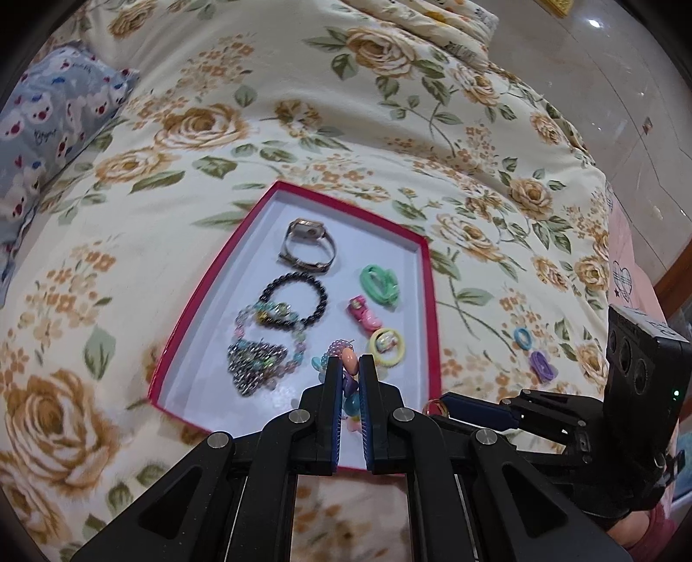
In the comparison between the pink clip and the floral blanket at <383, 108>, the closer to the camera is the pink clip.
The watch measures 6.2 cm across.
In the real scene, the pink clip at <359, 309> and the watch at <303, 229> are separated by 11.1 cm, point to point.
